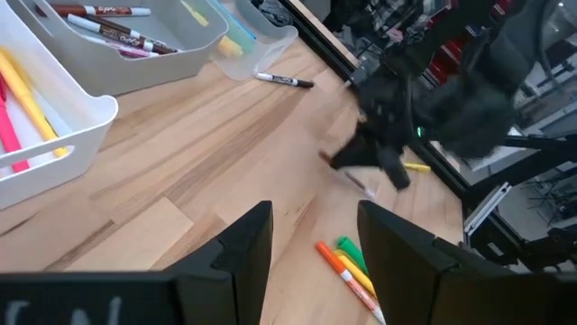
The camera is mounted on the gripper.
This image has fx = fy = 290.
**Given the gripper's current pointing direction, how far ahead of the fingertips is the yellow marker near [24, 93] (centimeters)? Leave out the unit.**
16.1

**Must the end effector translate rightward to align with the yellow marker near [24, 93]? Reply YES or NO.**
NO.

